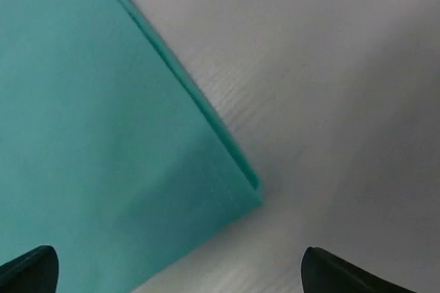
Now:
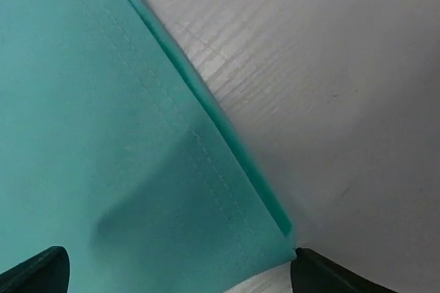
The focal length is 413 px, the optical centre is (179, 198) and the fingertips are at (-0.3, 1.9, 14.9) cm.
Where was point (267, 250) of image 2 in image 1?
[239, 203]
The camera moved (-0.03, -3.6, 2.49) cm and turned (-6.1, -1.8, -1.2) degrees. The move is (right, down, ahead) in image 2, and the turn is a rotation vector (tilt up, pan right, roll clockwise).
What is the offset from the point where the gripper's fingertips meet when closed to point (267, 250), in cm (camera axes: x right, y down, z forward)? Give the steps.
Same point in image 1: (239, 203)
Lens distortion: small
Without the rotation = (239, 203) rotated by (6.1, 1.8, 1.2) degrees = (253, 160)
Shift in y = 160 − 250 = -90 px
Pixels from centre = 160 − 198 = -38 px
Depth = (focal length × move down − pixels from centre × move ahead) ÷ shift = (413 × (-3.6) − (-38) × 2.49) ÷ (-90) = (-1486.8 − (-94.62)) ÷ (-90) = -1392.18 ÷ (-90) = 15.5 cm
Right of the camera = (x − centre x) × depth ÷ focal length = (267 − 179) × 15.5 ÷ 413 = 3.3 cm
Down from the camera = (y − centre y) × depth ÷ focal length = (250 − 198) × 15.5 ÷ 413 = 2.0 cm
Offset = (right, down, depth) − fingertips = (3.3, 2.0, 15.5) − (-0.3, 1.9, 14.9) = (3.6, 0.1, 0.6) cm
If I closed now, would that point be between the fingertips? maybe
